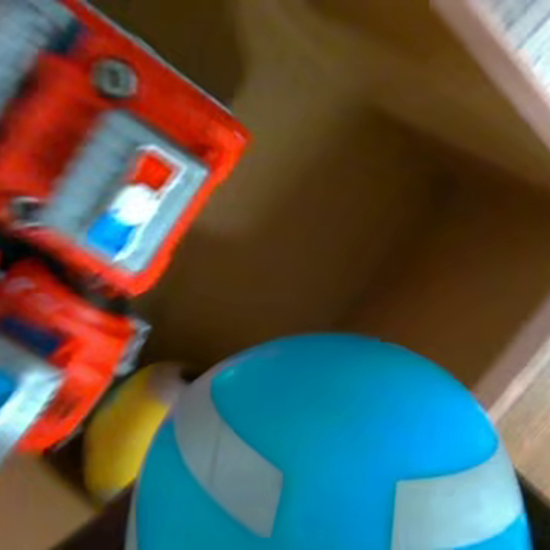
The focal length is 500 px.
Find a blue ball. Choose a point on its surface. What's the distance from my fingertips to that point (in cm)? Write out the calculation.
Where the fingertips would meet: pixel (328, 451), depth ≈ 9.5 cm
Blue ball: pixel (326, 445), depth ≈ 6.7 cm
Ahead = object depth - fingertip depth = 6.7 - 9.5 = -2.8 cm
Right of the fingertips ≈ 0.0 cm
Down from the fingertips ≈ -1.1 cm
Distance = sqrt(ahead^2 + right^2 + down^2) = sqrt((-2.8)^2 + 0.0^2 + (-1.1)^2) = 3.0 cm
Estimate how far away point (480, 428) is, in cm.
7.7
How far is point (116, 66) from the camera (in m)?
0.125
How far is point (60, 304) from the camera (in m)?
0.147
